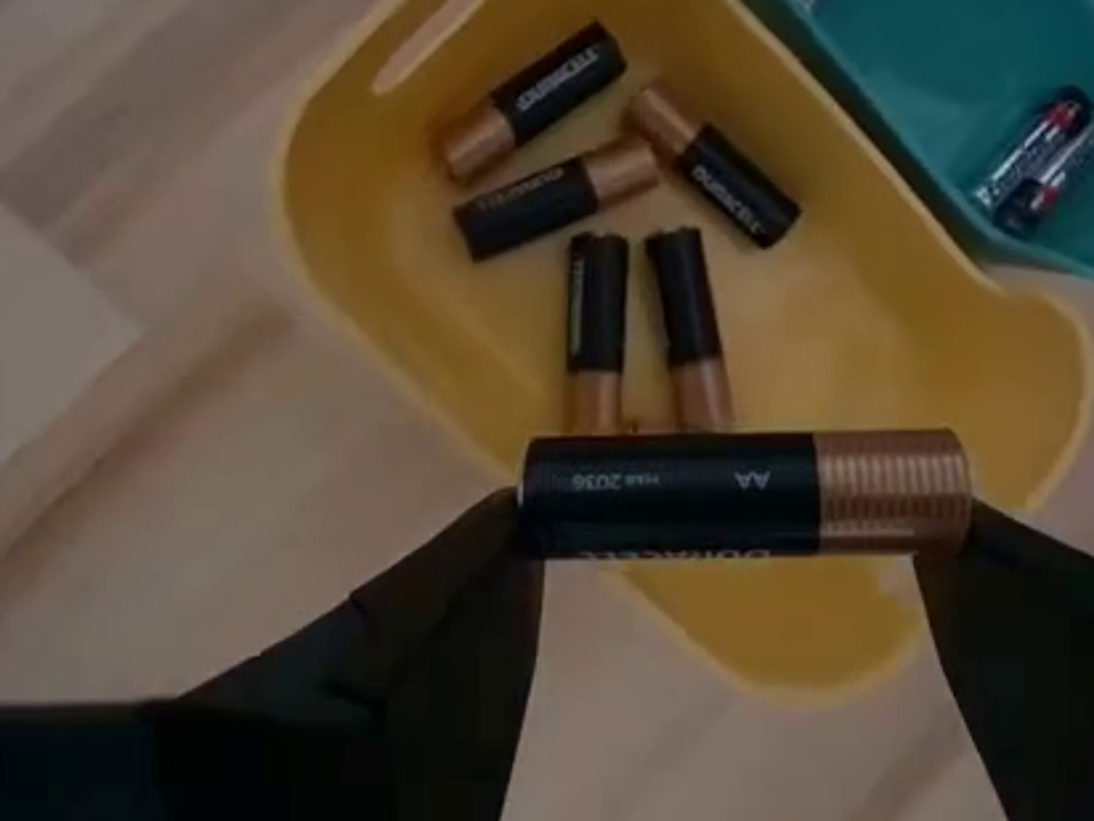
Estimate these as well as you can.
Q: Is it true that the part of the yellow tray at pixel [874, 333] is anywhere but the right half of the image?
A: no
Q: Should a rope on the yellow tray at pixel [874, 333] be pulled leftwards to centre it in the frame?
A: yes
